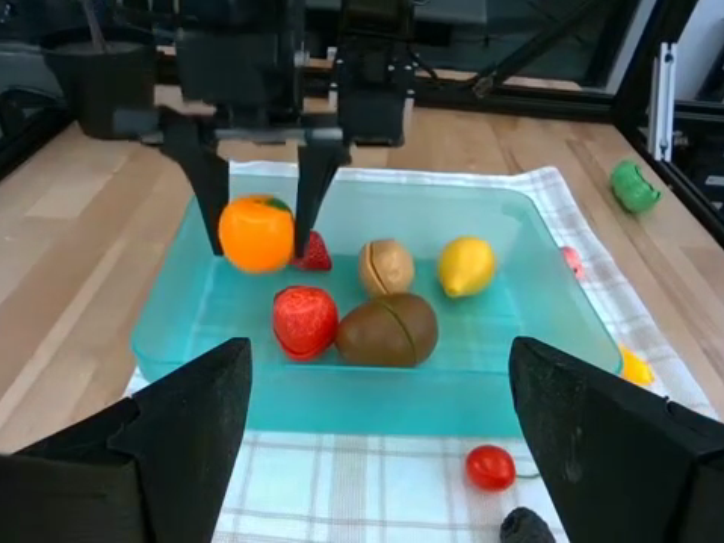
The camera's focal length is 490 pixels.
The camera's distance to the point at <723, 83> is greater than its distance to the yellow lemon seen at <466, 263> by 105.0 inches.
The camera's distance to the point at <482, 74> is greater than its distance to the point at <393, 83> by 15.2 inches.
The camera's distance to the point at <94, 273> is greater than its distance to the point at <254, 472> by 4.4 inches.
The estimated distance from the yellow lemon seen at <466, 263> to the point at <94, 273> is 11.3 inches.
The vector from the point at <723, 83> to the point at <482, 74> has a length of 125.6 inches.
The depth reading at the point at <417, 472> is 10.7 inches.
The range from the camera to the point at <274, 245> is 12.3 inches.
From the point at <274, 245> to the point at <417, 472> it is 6.3 inches.
